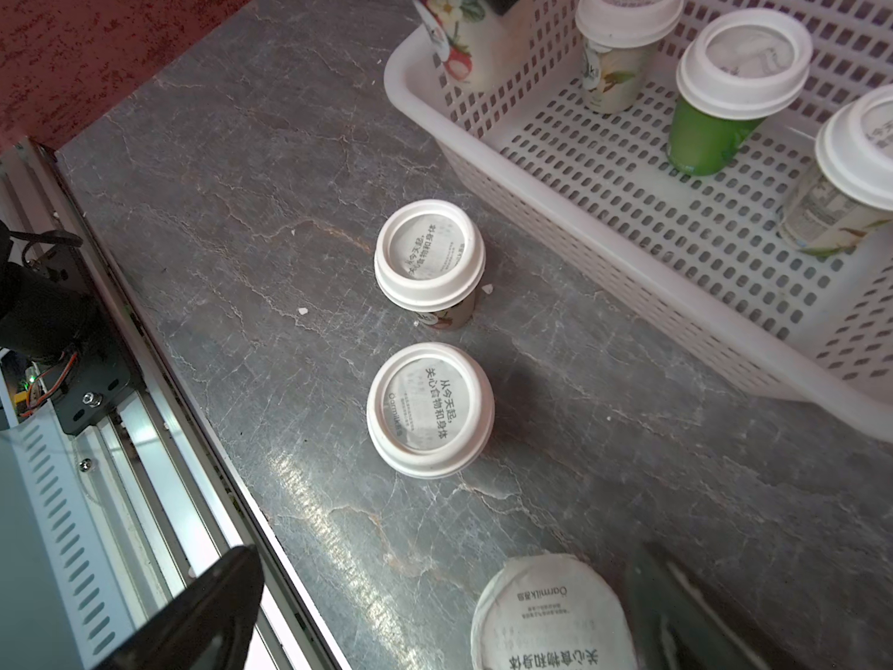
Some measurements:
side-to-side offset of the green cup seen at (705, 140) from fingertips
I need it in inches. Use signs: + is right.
7.2

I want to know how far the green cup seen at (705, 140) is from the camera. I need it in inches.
10.9

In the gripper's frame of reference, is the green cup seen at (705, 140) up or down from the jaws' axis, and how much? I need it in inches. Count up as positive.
3.3

